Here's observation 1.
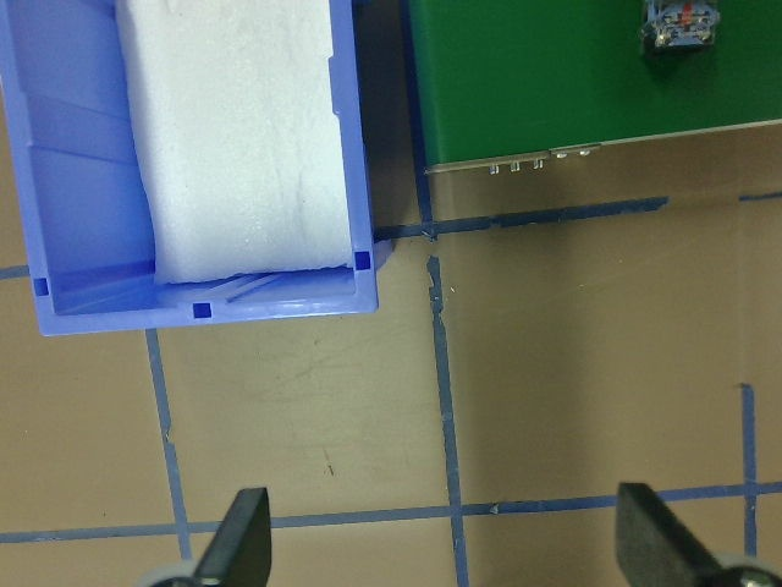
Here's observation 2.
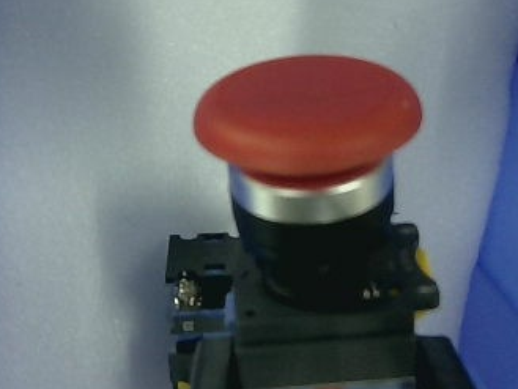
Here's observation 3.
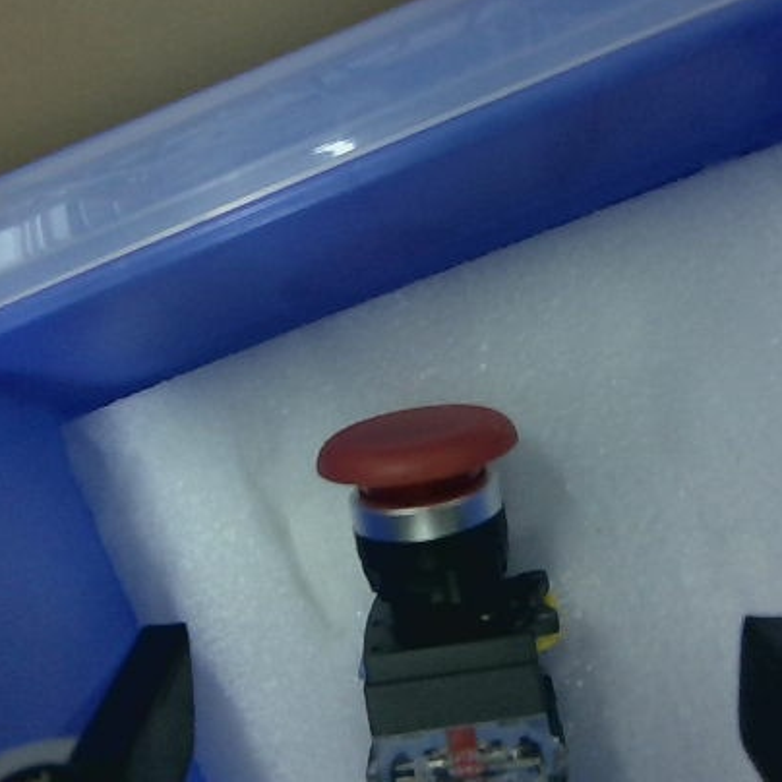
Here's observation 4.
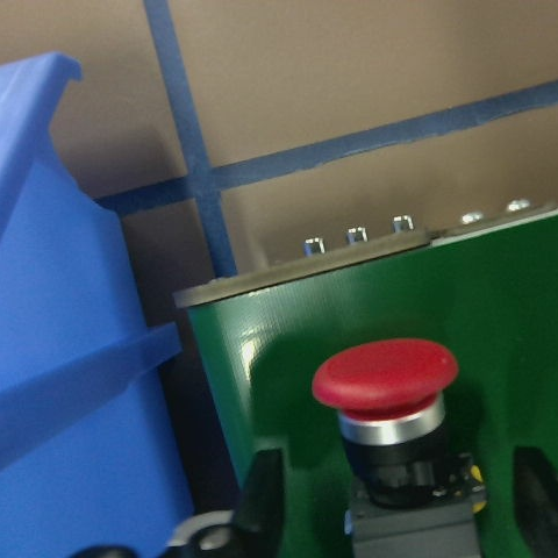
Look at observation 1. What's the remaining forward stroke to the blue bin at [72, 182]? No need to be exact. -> Around 21 cm
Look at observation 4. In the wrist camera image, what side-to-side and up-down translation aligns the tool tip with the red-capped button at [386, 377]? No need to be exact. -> 0 cm left / 3 cm up
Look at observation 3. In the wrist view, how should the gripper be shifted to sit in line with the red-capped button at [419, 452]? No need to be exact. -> 1 cm left / 3 cm up
